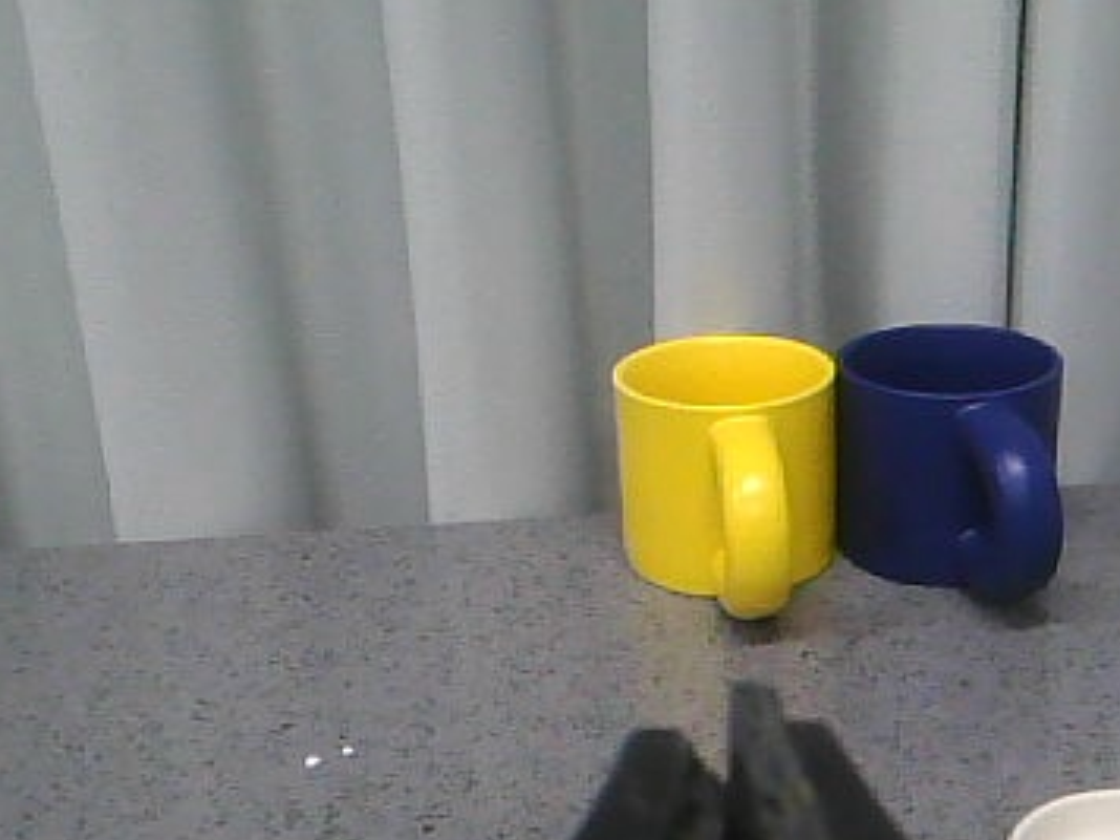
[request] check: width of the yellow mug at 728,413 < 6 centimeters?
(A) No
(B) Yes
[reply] A
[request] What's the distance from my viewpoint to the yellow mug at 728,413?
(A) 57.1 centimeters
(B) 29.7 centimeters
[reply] A
